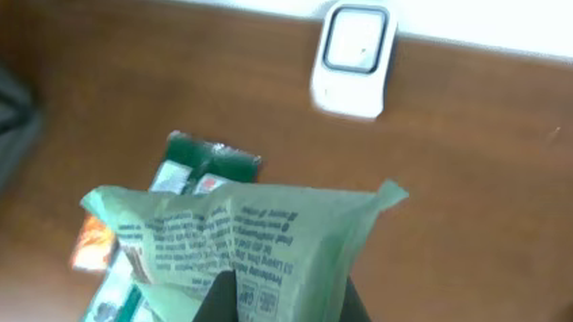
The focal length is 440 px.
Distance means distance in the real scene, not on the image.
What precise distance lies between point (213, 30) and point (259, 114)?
0.195 m

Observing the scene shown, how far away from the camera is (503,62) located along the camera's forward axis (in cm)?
56.6

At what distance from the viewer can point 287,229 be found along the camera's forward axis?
80 millimetres

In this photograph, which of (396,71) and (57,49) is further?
(57,49)

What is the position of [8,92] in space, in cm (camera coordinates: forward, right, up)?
(73.8, -48.1, 11.8)

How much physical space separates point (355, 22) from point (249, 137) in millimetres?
211

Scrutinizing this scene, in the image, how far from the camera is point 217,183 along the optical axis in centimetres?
59.4

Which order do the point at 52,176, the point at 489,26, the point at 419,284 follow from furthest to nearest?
the point at 52,176
the point at 489,26
the point at 419,284

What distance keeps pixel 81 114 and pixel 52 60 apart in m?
0.162

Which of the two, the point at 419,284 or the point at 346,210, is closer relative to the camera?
the point at 346,210

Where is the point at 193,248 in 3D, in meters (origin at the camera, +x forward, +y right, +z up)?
(0.110, -0.023, -0.022)

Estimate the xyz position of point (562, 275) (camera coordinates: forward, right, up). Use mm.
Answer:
(458, 281, -116)

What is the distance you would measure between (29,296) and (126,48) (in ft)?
1.388

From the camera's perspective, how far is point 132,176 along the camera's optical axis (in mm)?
644

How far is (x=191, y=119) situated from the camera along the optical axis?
657 millimetres

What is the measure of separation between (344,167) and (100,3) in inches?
23.44

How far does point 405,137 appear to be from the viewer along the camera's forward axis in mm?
560

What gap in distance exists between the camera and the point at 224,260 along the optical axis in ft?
0.319

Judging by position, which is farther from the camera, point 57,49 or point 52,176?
point 57,49

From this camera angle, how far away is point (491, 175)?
0.516 metres

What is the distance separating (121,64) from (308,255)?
2.470 ft

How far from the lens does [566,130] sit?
51.3 cm

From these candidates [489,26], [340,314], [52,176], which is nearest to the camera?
[340,314]
